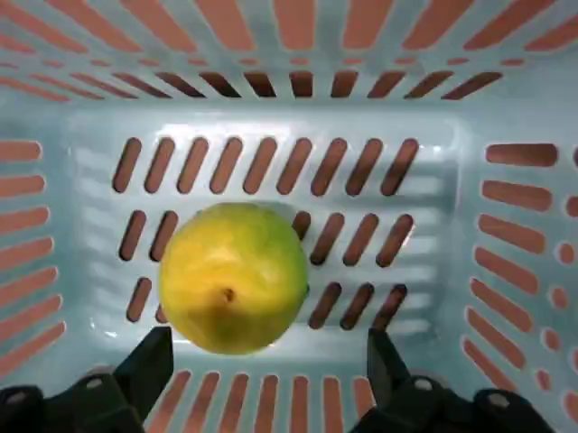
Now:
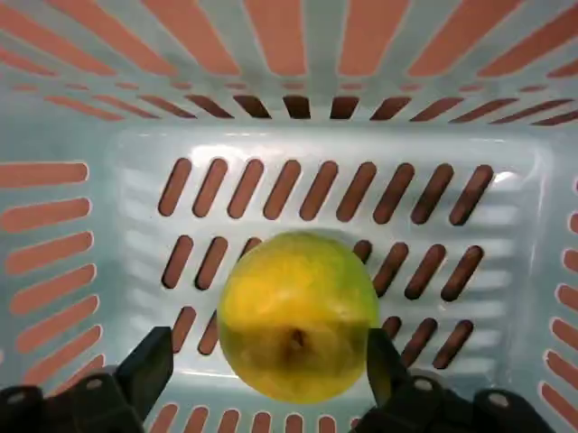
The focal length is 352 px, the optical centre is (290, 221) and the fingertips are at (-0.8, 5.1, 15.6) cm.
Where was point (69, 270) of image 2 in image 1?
[26, 241]
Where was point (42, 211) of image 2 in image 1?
out of view
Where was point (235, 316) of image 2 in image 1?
[175, 281]
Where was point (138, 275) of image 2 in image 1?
[95, 249]
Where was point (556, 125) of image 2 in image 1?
[464, 99]
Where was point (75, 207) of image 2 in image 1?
[29, 184]
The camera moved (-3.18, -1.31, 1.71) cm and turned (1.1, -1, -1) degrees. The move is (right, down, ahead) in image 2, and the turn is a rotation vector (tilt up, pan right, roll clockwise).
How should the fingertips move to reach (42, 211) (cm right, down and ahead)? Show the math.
Same point in image 1: out of view, so can't triangulate
Estimated depth ≈ 16.8 cm
Right of the camera ≈ -12.0 cm
Down from the camera ≈ -0.5 cm
Offset = (right, down, depth) - fingertips = (-12.0, -0.5, 16.8) - (-0.8, 5.1, 15.6) = (-11.2, -5.6, 1.2) cm
Between the fingers? no
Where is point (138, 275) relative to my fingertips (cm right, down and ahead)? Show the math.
Same point in image 1: (95, 249)
Lens distortion: small
With the camera's turn undone = (95, 249) rotated by (-1.1, 1, 1) degrees = (102, 252)
Shift in x = 102 - 138 = -36 px
Pixels from centre = 102 - 290 = -188 px
Depth = (focal length × move right - pixels from centre × move ahead) / shift = (352 × (-3.18) - (-188) × 1.71) / (-36) = (-1119.36 - (-321.48)) / (-36) = -797.88 / (-36) = 22.2 cm
Right of the camera = (x - centre x) × depth / focal length = (138 - 290) × 22.2 / 352 = -9.6 cm
Down from the camera = (y - centre y) × depth / focal length = (275 - 221) × 22.2 / 352 = 3.4 cm
Offset = (right, down, depth) - fingertips = (-9.6, 3.4, 22.2) - (-0.8, 5.1, 15.6) = (-8.8, -1.7, 6.6) cm
Between the fingers? no
